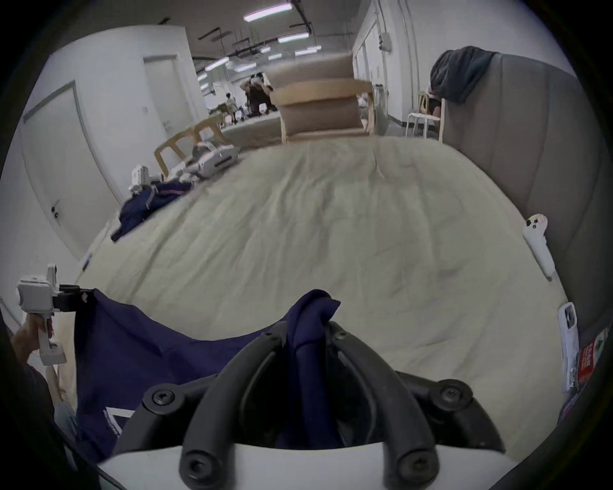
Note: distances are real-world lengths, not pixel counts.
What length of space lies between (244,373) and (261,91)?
3404 mm

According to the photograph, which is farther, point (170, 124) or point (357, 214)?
point (170, 124)

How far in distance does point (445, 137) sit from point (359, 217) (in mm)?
619

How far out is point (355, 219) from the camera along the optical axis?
0.891ft

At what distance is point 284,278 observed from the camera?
221mm

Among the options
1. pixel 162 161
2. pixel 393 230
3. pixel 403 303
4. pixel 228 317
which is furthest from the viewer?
pixel 162 161

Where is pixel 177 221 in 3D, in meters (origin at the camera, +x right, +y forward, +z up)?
(-0.325, 0.382, 0.061)

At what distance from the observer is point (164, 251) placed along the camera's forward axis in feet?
1.014

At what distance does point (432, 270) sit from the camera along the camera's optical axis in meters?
0.187

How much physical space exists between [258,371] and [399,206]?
30.1 centimetres

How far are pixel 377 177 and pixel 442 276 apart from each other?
0.254m

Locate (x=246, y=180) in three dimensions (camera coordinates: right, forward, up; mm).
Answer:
(-164, 457, 178)

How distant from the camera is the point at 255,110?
7.139 feet

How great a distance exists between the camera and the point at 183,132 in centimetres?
113.2

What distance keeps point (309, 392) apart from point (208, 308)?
19.1 centimetres

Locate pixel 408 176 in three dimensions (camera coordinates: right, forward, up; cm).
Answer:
(22.6, 34.3, 15.4)

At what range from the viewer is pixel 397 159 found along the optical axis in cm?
41.5

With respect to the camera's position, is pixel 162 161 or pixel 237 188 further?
pixel 162 161

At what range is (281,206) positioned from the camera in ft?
1.083

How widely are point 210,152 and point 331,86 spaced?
0.560 metres

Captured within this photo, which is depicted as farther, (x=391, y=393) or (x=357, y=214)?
(x=357, y=214)

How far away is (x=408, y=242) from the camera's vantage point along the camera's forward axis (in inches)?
8.80

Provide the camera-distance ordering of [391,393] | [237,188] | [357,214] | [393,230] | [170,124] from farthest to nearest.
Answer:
[170,124] → [237,188] → [357,214] → [393,230] → [391,393]
